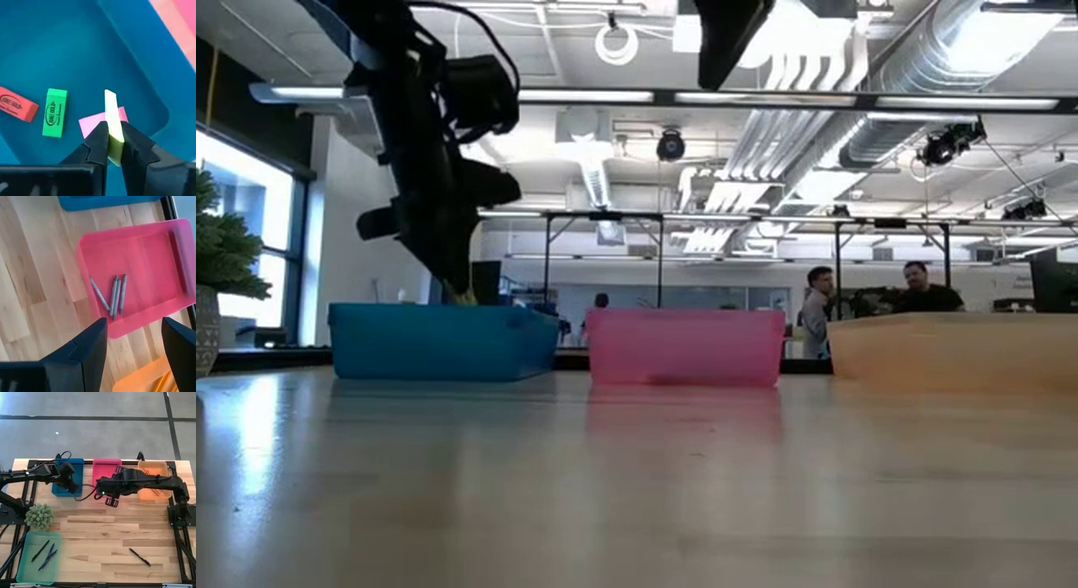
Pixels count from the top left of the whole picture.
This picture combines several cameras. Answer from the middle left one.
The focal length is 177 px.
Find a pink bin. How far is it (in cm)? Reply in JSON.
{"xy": [144, 256], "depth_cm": 41.4}
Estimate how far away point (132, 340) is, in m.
0.401
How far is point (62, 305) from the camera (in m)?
0.337
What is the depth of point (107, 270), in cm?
37.7
